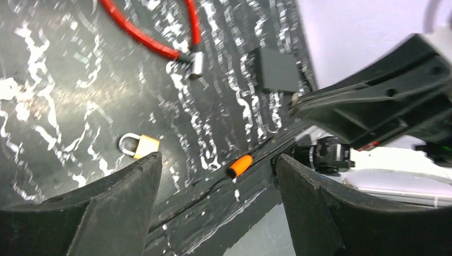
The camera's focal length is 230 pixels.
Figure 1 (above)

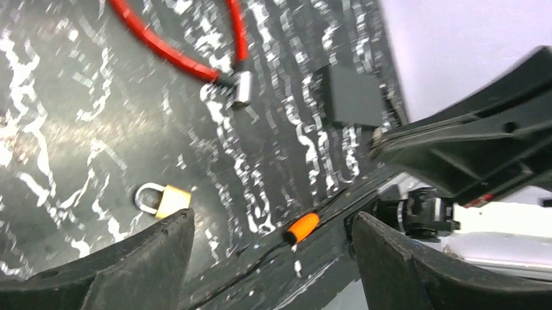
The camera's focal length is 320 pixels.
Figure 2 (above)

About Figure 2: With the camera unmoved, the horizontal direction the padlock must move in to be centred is right.
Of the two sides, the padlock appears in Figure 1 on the left.
